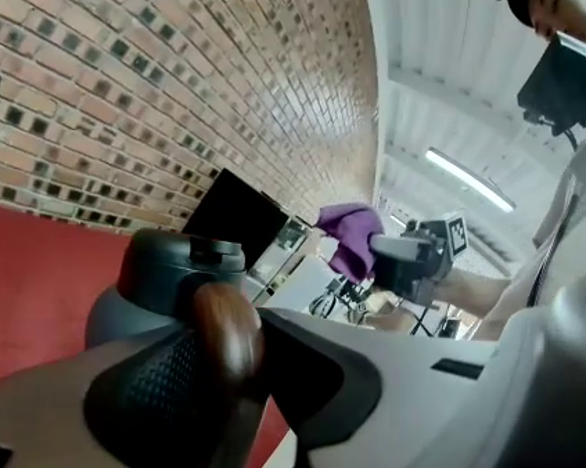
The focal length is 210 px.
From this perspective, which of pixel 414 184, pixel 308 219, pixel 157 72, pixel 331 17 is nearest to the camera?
pixel 157 72

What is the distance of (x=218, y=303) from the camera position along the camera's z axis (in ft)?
0.310

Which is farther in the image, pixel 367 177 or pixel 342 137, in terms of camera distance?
pixel 367 177

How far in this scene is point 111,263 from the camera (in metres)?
0.351

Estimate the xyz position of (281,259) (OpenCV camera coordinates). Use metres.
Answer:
(-0.051, 0.124, 1.030)

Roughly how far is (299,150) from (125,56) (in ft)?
3.786

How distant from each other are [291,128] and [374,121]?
5.170ft

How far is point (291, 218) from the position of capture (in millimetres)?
786

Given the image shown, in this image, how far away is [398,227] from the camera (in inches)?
220.56

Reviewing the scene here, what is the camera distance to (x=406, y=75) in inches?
73.22

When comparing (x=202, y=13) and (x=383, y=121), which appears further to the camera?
(x=383, y=121)

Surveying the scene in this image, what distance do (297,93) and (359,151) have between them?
1.617 m

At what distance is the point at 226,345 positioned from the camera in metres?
0.085

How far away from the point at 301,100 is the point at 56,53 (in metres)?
1.112

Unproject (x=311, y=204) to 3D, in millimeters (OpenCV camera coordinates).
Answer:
(189, -300, 2176)

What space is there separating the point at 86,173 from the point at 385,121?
310.4 cm

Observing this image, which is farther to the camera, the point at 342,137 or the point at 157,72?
the point at 342,137

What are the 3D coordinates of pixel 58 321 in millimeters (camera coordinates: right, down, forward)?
(-327, 155, 180)

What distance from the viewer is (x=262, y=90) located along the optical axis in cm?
79.3

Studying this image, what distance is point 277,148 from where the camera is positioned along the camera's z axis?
115.9cm

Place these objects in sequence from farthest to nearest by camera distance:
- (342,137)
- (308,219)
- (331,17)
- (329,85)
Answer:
(308,219), (342,137), (329,85), (331,17)

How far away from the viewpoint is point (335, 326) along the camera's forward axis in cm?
8.7

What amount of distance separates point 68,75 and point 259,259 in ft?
2.830
